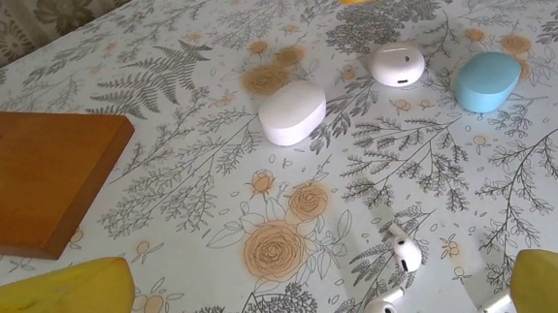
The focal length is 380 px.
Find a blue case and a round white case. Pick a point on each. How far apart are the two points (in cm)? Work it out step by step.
Blue case: pixel (487, 81), depth ≈ 29.3 cm
Round white case: pixel (398, 64), depth ≈ 32.5 cm
Difference in the image plane ≈ 6.5 cm
Depth difference = 32.5 - 29.3 = 3.2 cm
Total distance = √(difference in the image plane² + depth difference²) = √(6.5² + 3.2²) = 7.2 cm
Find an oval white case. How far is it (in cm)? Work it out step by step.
Pixel: (290, 112)
Opposite edges: (264, 133), (324, 91)
Size in the image = √((324 - 264)² + (133 - 91)²) = 73 px
Actual size ≈ 5.9 cm
Depth = focal length · actual size / size in the image = 380 · 5.9 / 73 = 30.7 cm
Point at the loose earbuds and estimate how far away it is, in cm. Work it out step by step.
Pixel: (408, 253)
Opposite edges: (393, 223), (416, 270)
Size in the image = √((416 - 393)² + (270 - 223)²) = 52 px
Actual size ≈ 3.2 cm
Depth = focal length · actual size / size in the image = 380 · 3.2 / 52 = 23.4 cm
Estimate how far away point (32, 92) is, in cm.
38.0
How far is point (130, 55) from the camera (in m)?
0.409
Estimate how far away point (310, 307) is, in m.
0.216
